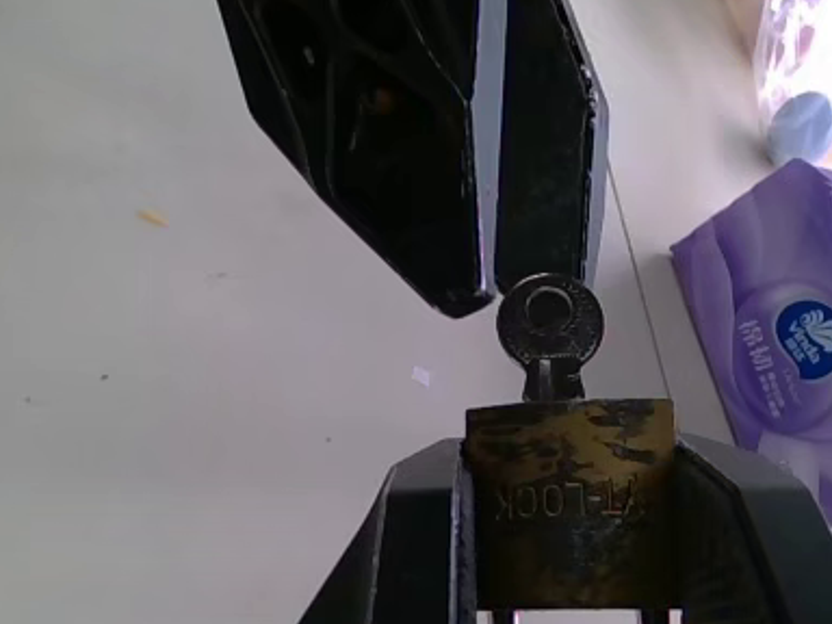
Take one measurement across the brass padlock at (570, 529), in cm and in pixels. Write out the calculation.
True span ≈ 2.2 cm
Edges: (570, 401), (570, 607)
Apparent span = 607 - 401 = 206 px
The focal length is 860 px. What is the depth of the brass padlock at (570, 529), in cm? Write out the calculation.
Distance = focal length · true span / apparent span = 860 · 2.2 / 206 = 9.2 cm
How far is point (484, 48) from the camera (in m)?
0.09
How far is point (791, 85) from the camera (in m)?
0.39
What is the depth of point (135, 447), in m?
0.18
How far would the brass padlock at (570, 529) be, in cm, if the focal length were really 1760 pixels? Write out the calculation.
Distance = focal length · true span / apparent span = 1760 · 2.2 / 206 = 18.8 cm
